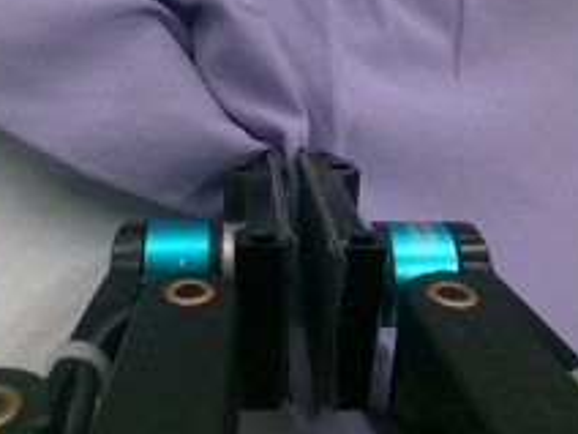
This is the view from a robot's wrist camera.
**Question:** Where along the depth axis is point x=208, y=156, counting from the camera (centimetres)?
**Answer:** 9.6

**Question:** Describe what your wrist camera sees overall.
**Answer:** Two black gripper jaws, each with a bright blue cylindrical part beside it, reach in from the bottom of the view. Beyond them is a wrinkled purple cloth with several folds, and a plain whitish surface shows at the left.

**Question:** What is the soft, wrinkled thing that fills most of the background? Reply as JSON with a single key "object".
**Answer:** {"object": "purple fabric"}

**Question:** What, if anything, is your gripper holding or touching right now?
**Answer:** The jaws are nearly closed at a fold of the purple cloth, but it isn't clear whether they are gripping it.

